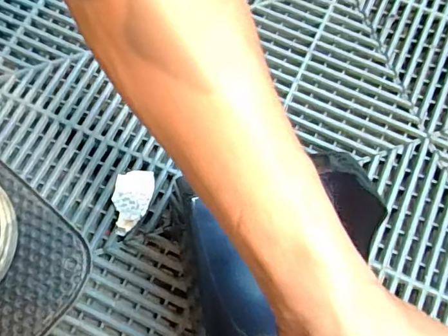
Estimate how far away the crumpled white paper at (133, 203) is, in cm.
42.8
